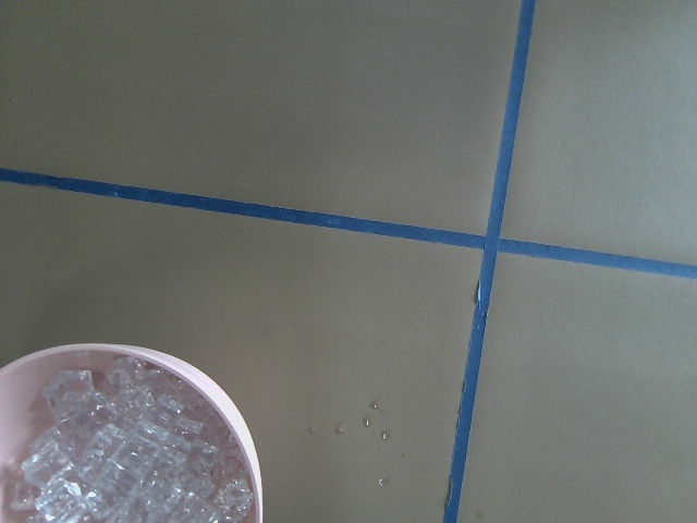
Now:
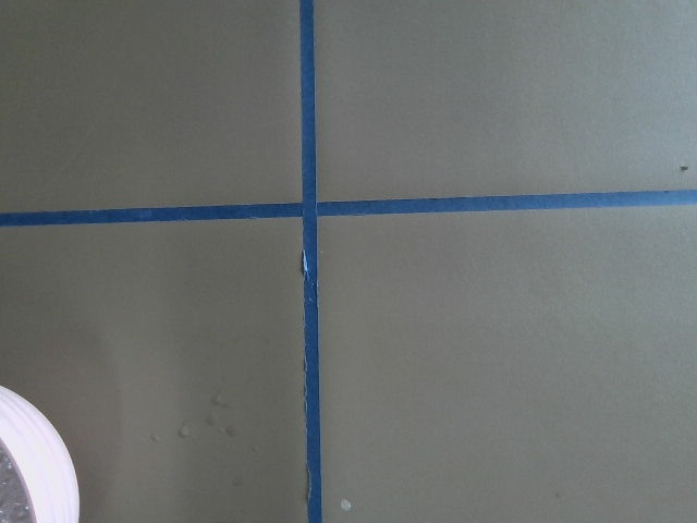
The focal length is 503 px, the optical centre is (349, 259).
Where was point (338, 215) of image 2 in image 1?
[517, 253]
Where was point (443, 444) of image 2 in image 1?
[577, 476]
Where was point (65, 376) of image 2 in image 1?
[235, 360]
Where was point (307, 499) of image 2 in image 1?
[445, 506]
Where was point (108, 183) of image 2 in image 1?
[302, 185]
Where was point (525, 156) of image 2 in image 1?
out of view
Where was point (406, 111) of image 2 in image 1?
[598, 167]
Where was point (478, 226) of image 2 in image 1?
[645, 285]
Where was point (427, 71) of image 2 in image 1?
[624, 133]
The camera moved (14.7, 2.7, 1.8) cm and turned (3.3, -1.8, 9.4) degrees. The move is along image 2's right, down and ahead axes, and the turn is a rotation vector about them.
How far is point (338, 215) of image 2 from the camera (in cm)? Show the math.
Match in image 1: (517, 253)
Lens distortion: small
Corrected for the turn = (517, 253) rotated by (-3.3, 1.8, -9.4) degrees = (534, 253)
Parallax in x = 534 - 338 = 196 px
Pixels from centre = 534 - 349 = 185 px
Depth = (focal length × move right - pixels from centre × move ahead) / parallax = (503 × 14.7 - 185 × 1.8) / 196 = (7394.1 - 333) / 196 = 7061.1 / 196 = 36.0 cm
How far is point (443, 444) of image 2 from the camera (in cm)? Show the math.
Match in image 1: (577, 476)
Lens distortion: small
Corrected for the turn = (577, 476) rotated by (-3.3, 1.8, -9.4) degrees = (639, 471)
Parallax in x = 639 - 443 = 196 px
Pixels from centre = 639 - 349 = 290 px
Depth = (focal length × move right - pixels from centre × move ahead) / parallax = (503 × 14.7 - 290 × 1.8) / 196 = (7394.1 - 522) / 196 = 6872.1 / 196 = 35.1 cm
